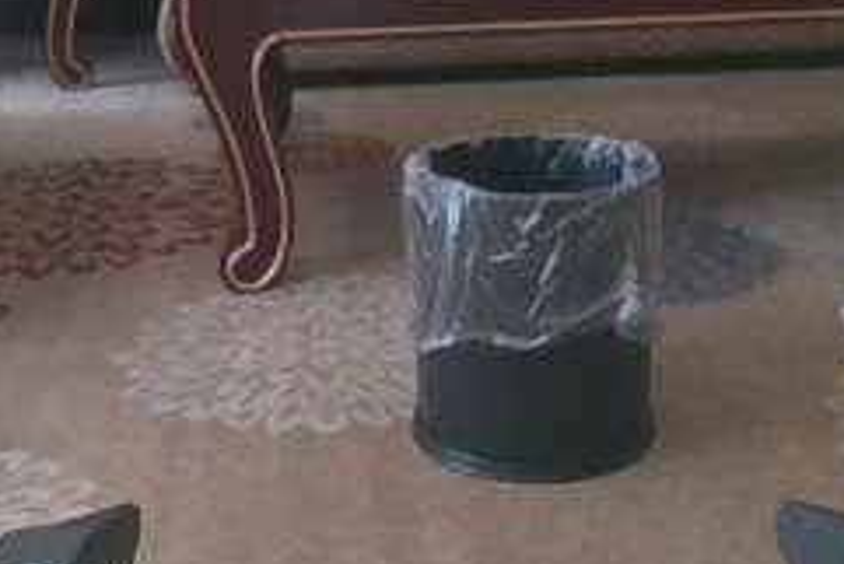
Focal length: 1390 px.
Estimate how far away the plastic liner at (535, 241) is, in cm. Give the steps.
Real size ≈ 21.6 cm
Edge pixels: (409, 246), (661, 238)
Size in pixels = √((661 - 409)² + (246 - 238)²) = 252 px
Distance from the camera = focal length · real size / size in pixels = 1390 · 21.6 / 252 = 119.1 cm
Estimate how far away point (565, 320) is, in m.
1.16
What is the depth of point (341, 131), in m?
2.47
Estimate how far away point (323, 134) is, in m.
2.45
